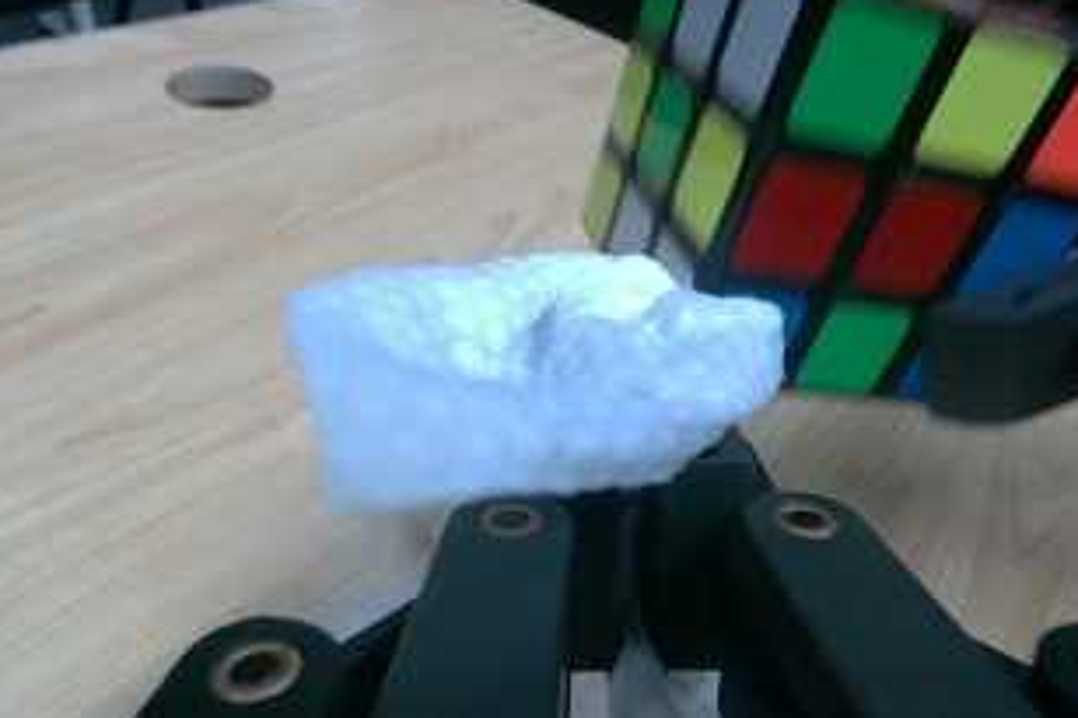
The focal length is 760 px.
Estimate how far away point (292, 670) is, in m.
0.058
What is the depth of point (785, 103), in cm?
9.1
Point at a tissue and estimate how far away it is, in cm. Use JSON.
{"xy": [537, 369], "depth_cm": 9.2}
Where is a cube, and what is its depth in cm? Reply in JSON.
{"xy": [869, 145], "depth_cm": 9.5}
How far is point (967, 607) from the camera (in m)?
0.214
